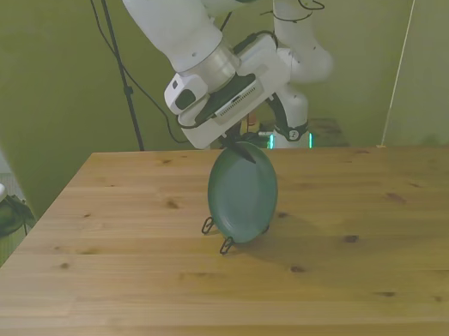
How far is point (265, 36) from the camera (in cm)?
50.5
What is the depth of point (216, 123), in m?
0.544
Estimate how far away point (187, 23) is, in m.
0.425
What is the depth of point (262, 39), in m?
0.506
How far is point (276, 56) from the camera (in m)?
0.513
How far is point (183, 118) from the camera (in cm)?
51.3
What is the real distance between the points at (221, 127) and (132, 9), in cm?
21.3
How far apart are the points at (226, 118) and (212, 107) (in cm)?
3.0
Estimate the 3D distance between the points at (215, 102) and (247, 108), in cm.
5.6
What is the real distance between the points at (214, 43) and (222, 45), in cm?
1.6
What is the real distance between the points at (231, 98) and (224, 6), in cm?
13.0
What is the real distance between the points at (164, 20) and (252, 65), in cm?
14.9
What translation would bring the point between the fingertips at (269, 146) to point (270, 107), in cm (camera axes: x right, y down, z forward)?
-0.3, -6.1, -5.8
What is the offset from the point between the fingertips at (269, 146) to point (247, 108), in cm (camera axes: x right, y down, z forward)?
-4.1, -5.5, -7.7
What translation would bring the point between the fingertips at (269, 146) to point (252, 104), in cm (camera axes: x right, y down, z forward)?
-3.3, -6.2, -7.9
